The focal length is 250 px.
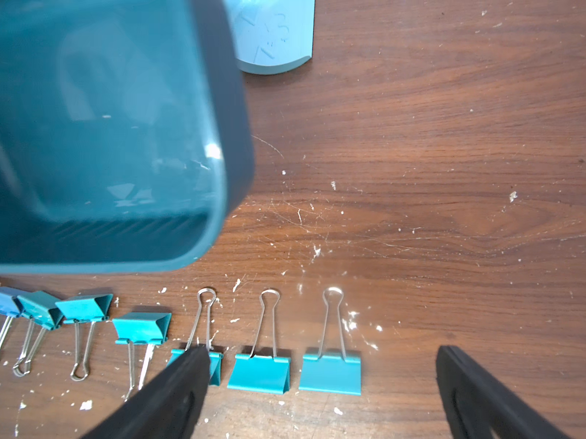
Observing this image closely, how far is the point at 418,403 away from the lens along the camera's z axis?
0.645ft

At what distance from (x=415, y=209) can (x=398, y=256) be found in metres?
0.048

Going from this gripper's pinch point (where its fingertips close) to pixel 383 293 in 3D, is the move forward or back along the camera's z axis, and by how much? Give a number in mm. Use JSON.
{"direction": "forward", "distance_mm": 130}

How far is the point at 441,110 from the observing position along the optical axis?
25.8 cm

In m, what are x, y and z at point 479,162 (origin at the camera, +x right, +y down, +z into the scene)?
(0.186, -0.052, 0.234)

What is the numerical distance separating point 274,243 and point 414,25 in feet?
0.987

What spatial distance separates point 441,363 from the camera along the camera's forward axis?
90 mm

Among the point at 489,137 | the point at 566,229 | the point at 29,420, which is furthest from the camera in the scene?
the point at 29,420

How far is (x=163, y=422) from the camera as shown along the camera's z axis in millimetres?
76

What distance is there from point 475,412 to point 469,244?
0.187 meters

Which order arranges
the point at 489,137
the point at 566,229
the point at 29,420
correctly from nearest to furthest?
the point at 566,229 < the point at 489,137 < the point at 29,420

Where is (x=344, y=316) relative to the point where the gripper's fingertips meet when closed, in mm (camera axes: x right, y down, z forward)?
(42, 34, 134)

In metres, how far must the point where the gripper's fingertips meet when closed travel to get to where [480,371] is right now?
0.056

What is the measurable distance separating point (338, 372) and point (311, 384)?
0.024m

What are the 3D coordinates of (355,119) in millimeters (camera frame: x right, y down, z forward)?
(72, -107, 279)

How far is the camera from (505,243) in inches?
8.28

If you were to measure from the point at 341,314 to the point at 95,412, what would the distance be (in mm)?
270

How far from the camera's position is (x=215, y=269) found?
0.272 m

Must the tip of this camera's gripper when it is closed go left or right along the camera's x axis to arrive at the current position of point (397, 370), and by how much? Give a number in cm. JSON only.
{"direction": "right", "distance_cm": 8.4}

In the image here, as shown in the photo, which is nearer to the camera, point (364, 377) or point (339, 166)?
point (364, 377)

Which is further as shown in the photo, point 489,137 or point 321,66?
point 321,66

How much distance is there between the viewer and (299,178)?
27.5cm

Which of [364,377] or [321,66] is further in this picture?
[321,66]

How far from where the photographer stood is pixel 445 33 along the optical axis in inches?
11.11

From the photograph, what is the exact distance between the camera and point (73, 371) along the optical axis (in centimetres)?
28.1

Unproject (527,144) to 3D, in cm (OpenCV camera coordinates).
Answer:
(23.0, -6.9, 22.8)
